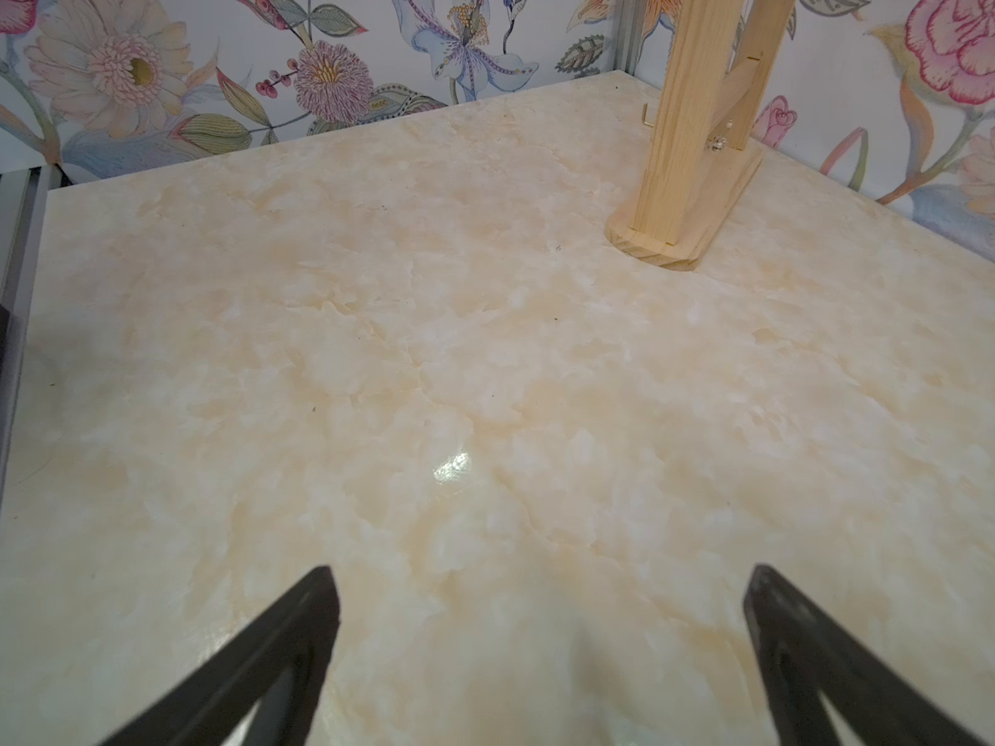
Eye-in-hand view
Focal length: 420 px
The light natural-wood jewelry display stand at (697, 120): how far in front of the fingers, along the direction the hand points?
10.7in

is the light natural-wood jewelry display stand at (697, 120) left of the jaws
No

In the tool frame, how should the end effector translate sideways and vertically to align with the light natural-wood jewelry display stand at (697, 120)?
Right by 4.3in, up by 3.8in

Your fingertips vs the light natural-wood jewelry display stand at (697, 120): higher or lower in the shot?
Lower

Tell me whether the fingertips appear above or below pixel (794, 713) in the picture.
Above

